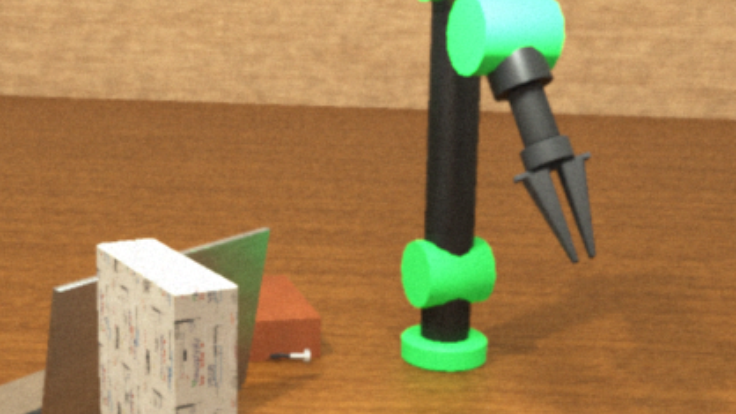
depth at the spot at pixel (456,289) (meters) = 1.53
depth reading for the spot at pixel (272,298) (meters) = 1.65
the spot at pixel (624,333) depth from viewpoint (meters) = 1.74
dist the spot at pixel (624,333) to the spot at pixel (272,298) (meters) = 0.57
